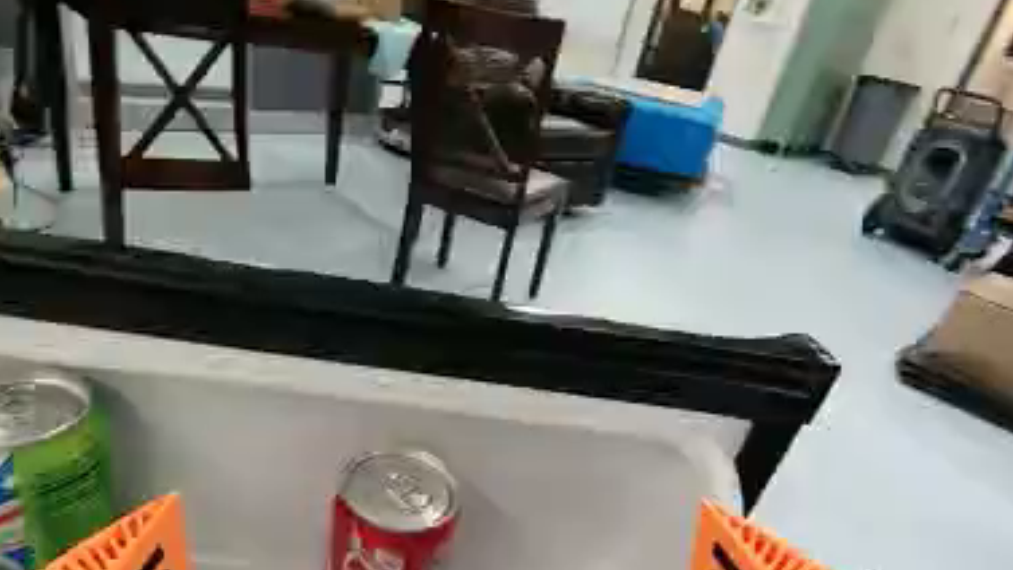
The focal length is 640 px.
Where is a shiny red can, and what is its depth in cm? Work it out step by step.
Pixel: (388, 563)
Edges: (330, 549), (437, 556)
Span in pixels = √((437 - 330)² + (556 - 549)²) = 107 px
True span ≈ 4.7 cm
Depth = focal length × true span / span in pixels = 640 × 4.7 / 107 = 28.1 cm
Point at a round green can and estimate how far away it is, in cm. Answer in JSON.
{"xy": [28, 474], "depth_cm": 24.2}
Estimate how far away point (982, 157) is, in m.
3.56
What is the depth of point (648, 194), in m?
3.94
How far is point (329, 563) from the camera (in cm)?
29.1
